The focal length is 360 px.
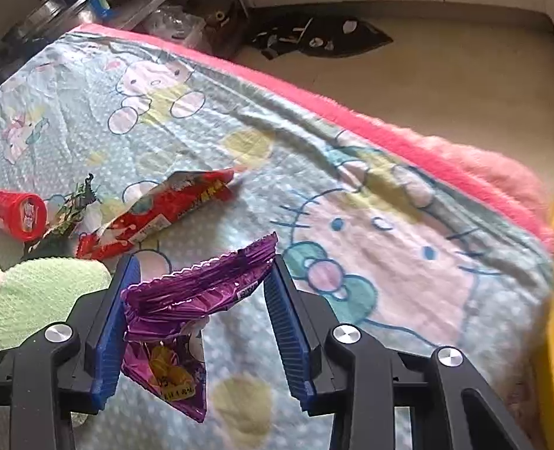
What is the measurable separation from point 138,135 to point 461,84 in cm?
103.9

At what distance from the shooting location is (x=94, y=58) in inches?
15.02

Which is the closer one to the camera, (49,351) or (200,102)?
(49,351)

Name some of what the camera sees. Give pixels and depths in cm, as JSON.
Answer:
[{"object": "purple snack wrapper", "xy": [188, 301], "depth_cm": 10.6}, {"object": "red wrapper", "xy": [164, 213], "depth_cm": 19.5}, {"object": "dark green wrapper", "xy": [73, 213], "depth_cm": 20.0}]

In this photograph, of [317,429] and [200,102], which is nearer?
[317,429]

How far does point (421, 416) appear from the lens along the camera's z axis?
7.6cm

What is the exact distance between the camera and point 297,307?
9.6cm

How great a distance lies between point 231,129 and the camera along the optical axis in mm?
232

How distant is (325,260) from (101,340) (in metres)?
0.110

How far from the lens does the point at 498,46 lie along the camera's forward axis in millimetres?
975

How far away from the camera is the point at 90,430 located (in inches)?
5.54

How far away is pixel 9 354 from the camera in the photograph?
0.066 m

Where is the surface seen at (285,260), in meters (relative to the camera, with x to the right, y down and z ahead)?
(0.004, 0.017, 0.172)

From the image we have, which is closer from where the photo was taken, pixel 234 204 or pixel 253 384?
pixel 253 384

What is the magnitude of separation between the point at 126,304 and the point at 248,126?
160 millimetres

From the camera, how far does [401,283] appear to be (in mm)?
149

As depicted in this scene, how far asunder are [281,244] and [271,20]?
147.2 centimetres

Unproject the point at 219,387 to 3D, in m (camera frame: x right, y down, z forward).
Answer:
(-0.022, 0.071, 0.144)
